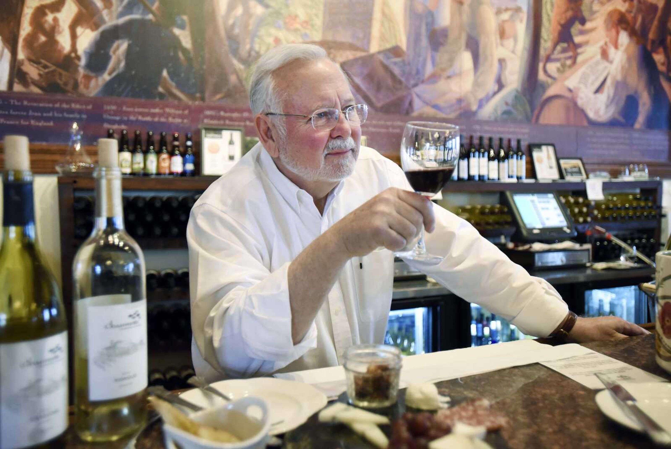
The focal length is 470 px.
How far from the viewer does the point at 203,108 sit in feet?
11.1

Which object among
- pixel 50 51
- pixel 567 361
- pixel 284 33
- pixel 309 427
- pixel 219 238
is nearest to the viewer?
pixel 309 427

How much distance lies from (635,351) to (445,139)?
78 centimetres

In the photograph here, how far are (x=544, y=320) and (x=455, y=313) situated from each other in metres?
1.74

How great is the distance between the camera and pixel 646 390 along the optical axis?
0.91 metres

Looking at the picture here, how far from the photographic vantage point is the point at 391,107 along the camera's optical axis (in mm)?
3975

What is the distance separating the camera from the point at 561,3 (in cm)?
454

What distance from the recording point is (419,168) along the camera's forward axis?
106 centimetres

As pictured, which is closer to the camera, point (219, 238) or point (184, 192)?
point (219, 238)

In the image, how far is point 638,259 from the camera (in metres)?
4.30

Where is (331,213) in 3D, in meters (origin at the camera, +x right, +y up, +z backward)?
(-0.02, 0.04, -1.85)

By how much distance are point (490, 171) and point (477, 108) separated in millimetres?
655

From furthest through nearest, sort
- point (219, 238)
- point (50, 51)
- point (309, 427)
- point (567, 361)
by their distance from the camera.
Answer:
point (50, 51), point (219, 238), point (567, 361), point (309, 427)

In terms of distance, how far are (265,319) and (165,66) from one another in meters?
2.69

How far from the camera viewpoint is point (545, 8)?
4.47 meters

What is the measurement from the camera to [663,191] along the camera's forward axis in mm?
4914

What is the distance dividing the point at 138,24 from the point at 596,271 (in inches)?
147

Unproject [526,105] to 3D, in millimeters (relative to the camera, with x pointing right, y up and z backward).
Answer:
(1809, 1128, -4477)

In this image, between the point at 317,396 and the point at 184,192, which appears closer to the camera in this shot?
the point at 317,396

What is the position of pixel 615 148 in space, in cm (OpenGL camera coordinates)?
(289, 79, -488)

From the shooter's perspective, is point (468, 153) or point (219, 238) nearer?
point (219, 238)

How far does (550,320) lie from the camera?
4.81 ft

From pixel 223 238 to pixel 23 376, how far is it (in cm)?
83
